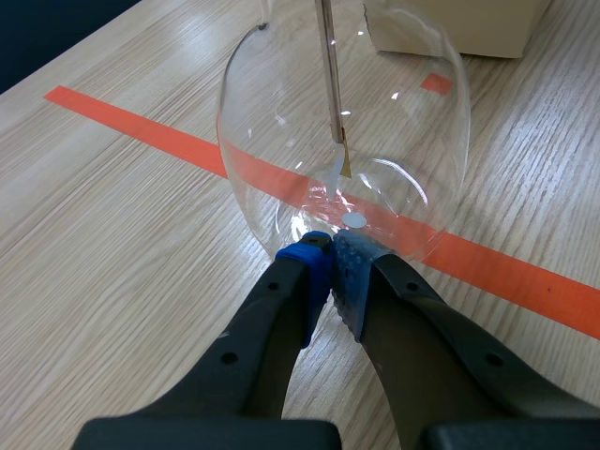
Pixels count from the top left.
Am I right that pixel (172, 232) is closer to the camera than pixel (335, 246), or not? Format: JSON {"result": false}
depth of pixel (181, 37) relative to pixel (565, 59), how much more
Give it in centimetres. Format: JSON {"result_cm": 13.2}
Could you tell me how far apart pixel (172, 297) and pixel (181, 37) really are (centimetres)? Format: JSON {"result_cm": 27.9}
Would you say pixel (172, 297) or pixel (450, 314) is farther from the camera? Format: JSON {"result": "pixel (172, 297)"}
